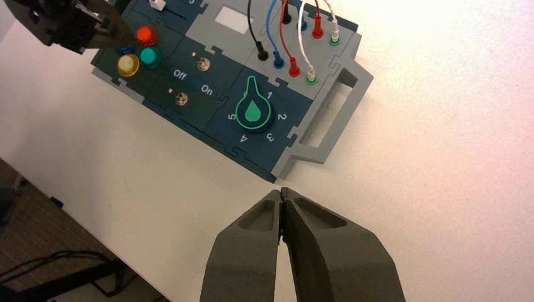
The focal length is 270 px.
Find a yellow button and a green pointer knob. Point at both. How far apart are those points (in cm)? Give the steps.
Yellow button: at (128, 61), depth ≈ 36.1 cm
Green pointer knob: at (252, 108), depth ≈ 30.5 cm
Difference across the image ≈ 18.6 cm
Depth difference = 36.1 - 30.5 = 5.6 cm
Total distance = √(difference across the image² + depth difference²) = √(18.6² + 5.6²) = 19.4 cm
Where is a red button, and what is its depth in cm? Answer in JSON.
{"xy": [147, 33], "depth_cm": 36.2}
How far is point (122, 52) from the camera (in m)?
0.372
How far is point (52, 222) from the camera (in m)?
1.293
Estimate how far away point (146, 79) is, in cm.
36.1
